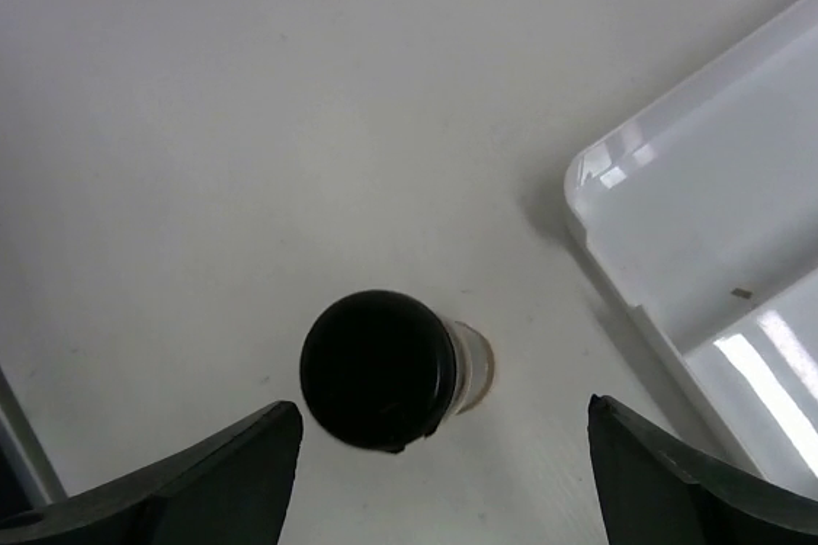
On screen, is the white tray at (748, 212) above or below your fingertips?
above
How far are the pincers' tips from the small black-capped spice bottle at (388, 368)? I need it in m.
0.019
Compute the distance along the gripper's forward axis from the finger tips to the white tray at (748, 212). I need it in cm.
10.2
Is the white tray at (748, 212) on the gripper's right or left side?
right
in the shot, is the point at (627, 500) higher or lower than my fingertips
lower
